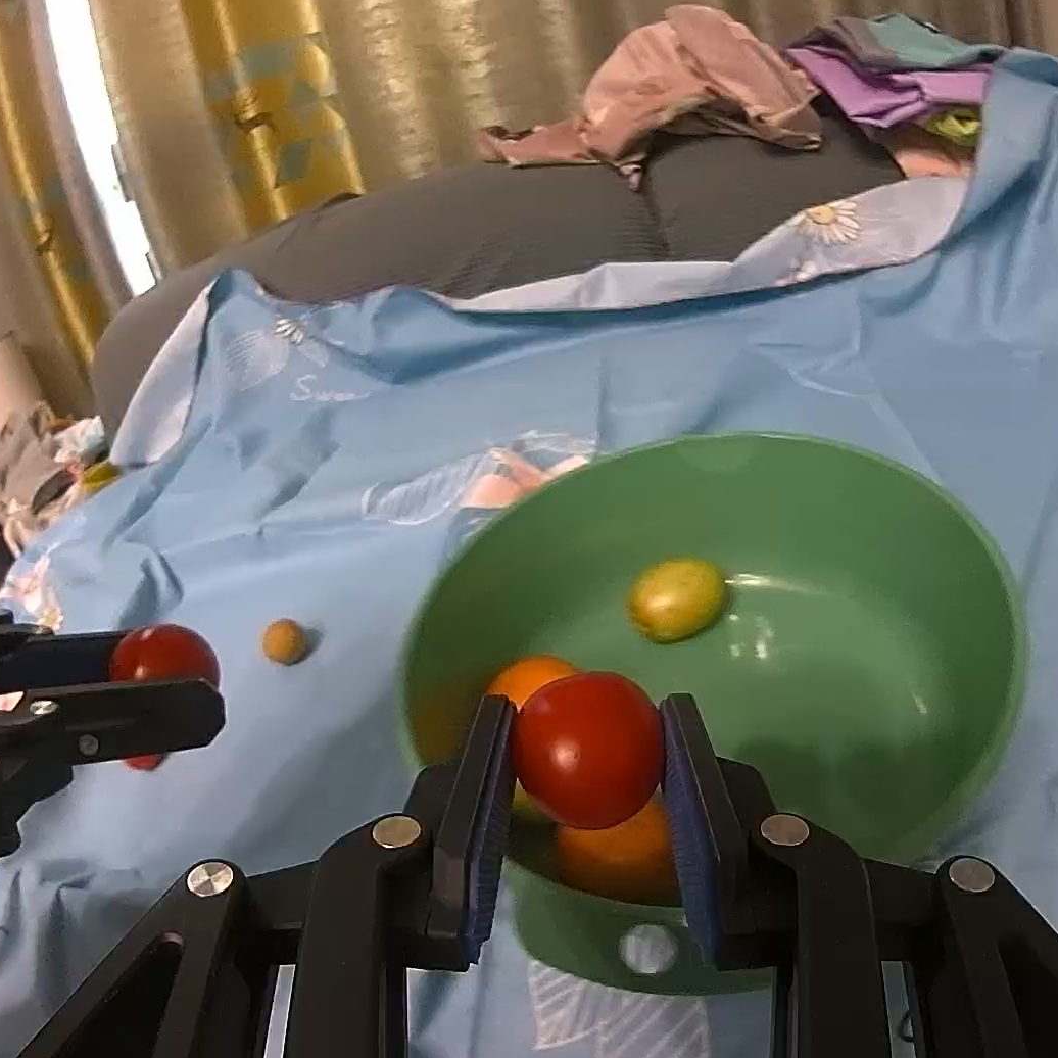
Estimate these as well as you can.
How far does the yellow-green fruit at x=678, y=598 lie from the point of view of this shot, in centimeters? I'd estimate 27.0 cm.
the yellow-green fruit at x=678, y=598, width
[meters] That'd be about 0.045 m.
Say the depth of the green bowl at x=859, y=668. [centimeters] That's 23.9 cm.
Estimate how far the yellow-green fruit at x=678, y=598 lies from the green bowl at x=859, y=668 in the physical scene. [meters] 0.083 m or so.
